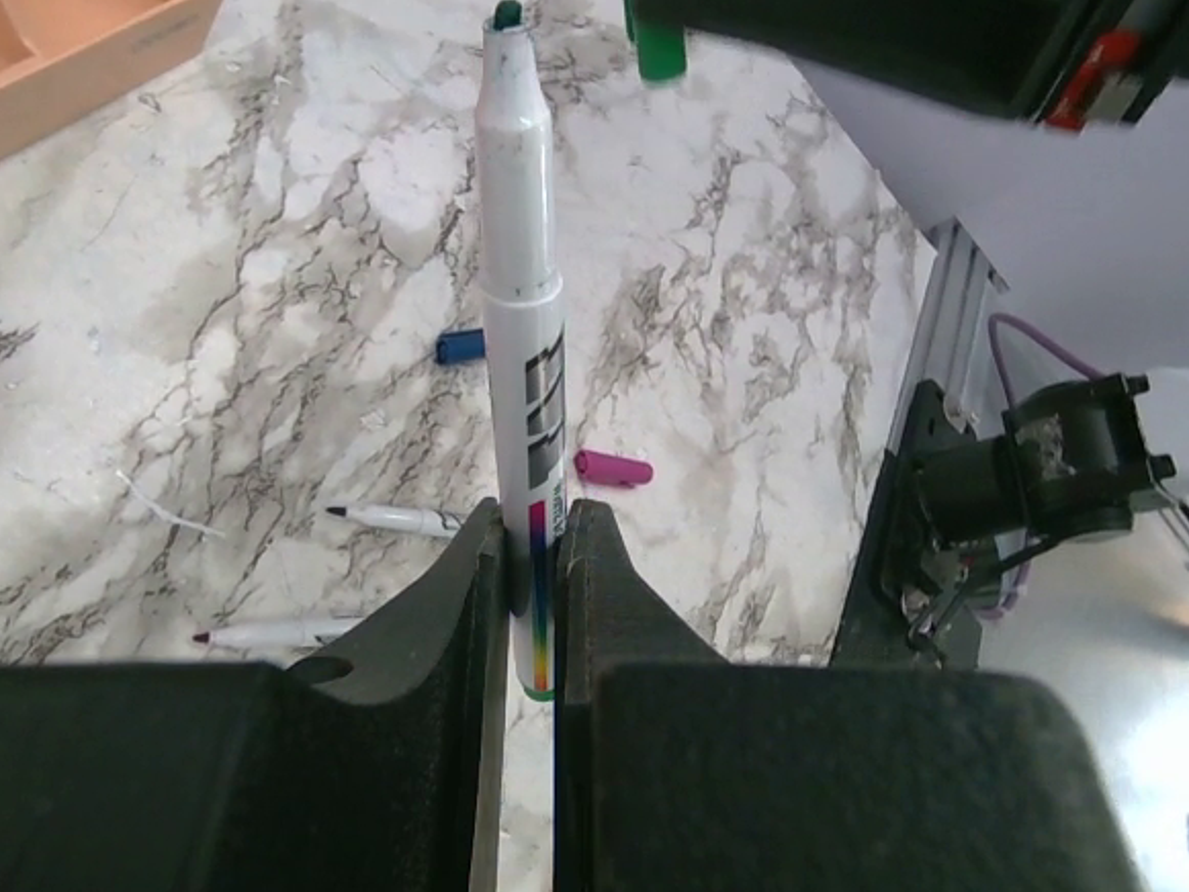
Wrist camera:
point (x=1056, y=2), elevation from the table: 9.9 inches
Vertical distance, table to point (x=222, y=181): 0.0 inches
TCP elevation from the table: 6.4 inches
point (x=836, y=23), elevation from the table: 8.6 inches
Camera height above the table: 11.1 inches
